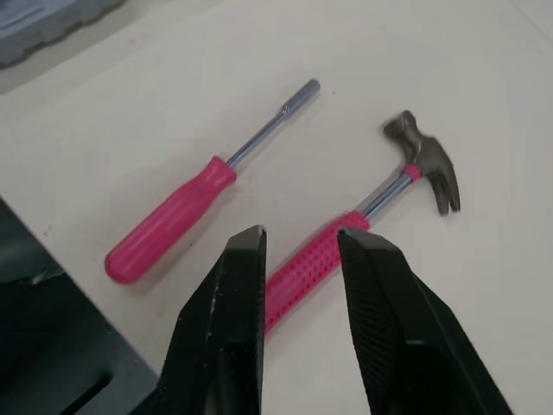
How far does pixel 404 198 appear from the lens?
0.221 m

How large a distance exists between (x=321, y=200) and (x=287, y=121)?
0.188 ft

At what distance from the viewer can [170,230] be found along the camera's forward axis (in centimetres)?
17.8

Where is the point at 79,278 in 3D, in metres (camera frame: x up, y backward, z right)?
(-0.037, -0.184, -0.107)

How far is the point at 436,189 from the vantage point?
0.737ft

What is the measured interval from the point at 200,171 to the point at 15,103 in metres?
0.112

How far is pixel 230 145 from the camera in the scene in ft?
0.705

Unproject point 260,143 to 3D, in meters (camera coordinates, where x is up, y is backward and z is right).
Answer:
(0.043, -0.217, -0.010)

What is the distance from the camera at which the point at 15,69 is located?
19.8 cm

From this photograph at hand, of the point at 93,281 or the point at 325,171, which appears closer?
the point at 93,281

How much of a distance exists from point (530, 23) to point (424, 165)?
206 mm

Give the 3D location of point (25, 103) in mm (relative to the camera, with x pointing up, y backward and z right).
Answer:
(63, -195, -146)

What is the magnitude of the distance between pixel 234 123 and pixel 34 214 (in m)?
0.126

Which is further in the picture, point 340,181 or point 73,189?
point 340,181

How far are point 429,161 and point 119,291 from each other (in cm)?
20.4

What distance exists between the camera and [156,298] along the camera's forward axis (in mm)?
186

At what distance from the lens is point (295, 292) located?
18.4 cm

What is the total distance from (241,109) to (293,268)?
109mm

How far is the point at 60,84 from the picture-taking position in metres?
0.201

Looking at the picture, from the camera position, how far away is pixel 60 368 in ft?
2.536

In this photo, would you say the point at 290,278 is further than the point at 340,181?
No
